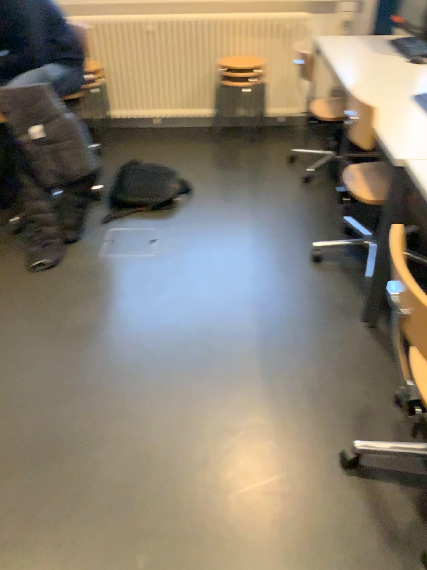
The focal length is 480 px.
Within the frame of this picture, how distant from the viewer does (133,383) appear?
1.79 m

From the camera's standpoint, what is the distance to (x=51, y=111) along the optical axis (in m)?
2.28

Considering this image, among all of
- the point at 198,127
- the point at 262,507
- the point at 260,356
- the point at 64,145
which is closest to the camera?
the point at 262,507

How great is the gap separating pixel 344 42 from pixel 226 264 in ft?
6.28

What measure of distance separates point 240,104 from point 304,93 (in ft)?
1.71

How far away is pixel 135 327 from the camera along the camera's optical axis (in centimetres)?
204

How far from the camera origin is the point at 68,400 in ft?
5.64

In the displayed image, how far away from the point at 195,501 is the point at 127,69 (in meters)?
3.34

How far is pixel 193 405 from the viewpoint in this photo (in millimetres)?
1701

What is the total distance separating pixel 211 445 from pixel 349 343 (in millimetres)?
735

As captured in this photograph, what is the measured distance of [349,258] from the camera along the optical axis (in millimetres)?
2432

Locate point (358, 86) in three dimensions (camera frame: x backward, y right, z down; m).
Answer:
(-2.64, 0.81, -1.06)

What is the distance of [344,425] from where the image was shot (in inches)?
63.9

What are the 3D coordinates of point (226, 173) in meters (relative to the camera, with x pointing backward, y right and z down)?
(-3.28, 0.10, -0.72)

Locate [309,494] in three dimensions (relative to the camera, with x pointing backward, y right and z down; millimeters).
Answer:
(-1425, 289, 644)

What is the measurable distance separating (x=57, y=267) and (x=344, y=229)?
1.56 m

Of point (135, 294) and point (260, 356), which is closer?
point (260, 356)

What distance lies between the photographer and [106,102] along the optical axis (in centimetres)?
391

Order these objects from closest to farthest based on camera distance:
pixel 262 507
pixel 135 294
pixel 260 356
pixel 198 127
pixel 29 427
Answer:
pixel 262 507, pixel 29 427, pixel 260 356, pixel 135 294, pixel 198 127

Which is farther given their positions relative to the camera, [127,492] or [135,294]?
[135,294]

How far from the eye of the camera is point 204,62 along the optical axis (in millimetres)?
3719

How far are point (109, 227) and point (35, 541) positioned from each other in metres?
1.73

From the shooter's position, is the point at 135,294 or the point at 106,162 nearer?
the point at 135,294
